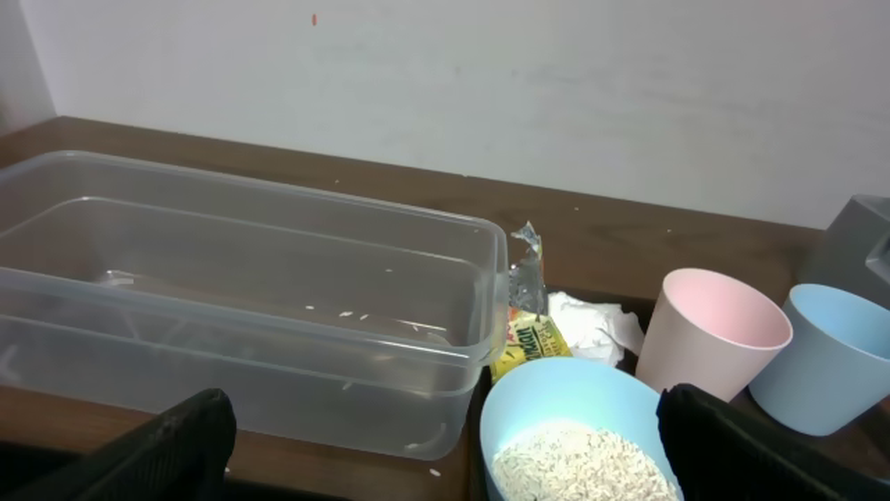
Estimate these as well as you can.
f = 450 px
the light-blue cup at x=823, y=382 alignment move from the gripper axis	Right by 23.5 cm, down by 12.4 cm.
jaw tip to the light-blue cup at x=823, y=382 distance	30.2 cm.
